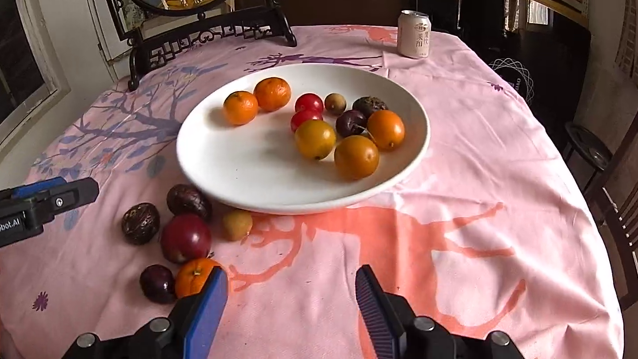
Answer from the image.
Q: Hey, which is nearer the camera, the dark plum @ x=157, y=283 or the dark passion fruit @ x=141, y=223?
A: the dark plum
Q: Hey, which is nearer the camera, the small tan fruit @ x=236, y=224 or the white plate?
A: the small tan fruit
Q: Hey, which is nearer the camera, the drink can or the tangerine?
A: the tangerine
